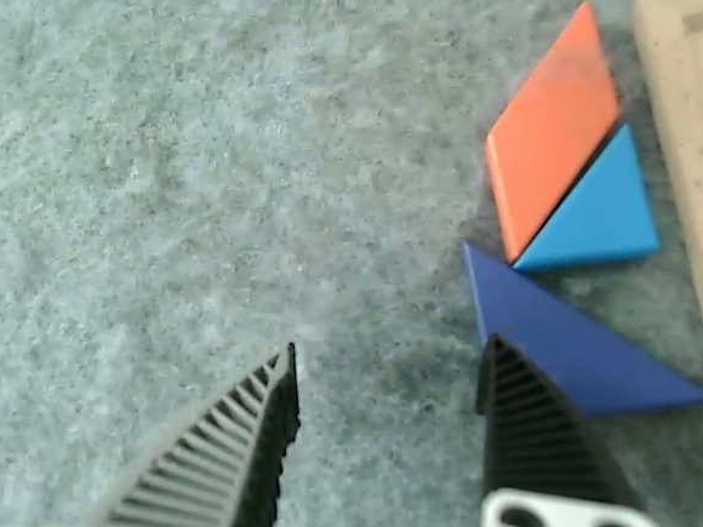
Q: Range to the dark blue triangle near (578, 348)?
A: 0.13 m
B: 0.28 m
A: A
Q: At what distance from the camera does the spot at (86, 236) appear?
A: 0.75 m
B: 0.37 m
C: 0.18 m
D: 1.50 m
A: C
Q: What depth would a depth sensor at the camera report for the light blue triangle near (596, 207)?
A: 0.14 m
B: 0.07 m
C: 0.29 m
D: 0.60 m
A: A
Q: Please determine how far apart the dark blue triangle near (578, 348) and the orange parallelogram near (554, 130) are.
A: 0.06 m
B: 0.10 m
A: A
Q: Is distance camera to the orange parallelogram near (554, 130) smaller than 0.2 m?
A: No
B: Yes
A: B
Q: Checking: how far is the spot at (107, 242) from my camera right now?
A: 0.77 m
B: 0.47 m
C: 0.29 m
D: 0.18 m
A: D
